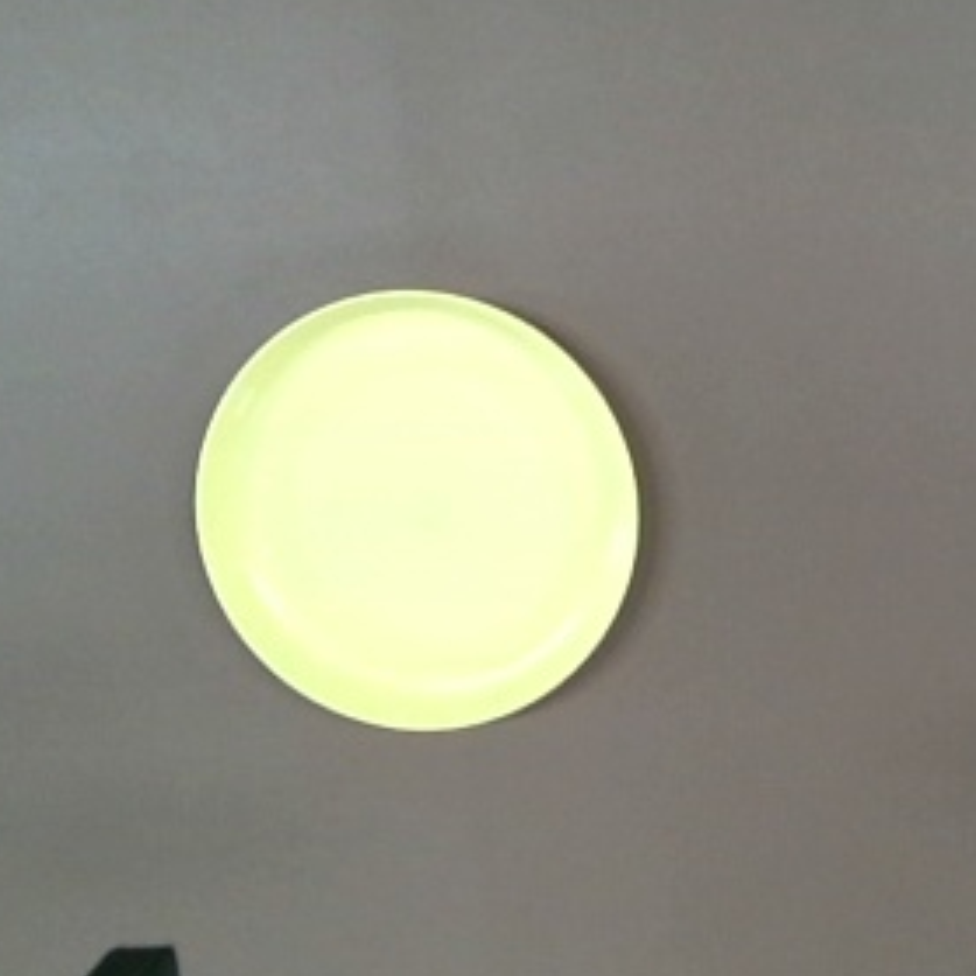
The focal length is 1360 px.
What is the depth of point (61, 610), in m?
0.587
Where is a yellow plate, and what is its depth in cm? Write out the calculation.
Position in the image: (414, 508)
Opposite edges: (194, 510), (638, 510)
Size in the image = 638 - 194 = 444 px
Actual size ~ 18.5 cm
Distance = focal length * actual size / size in the image = 1360 * 18.5 / 444 = 56.7 cm
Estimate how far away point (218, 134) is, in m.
0.554
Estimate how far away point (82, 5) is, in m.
0.549
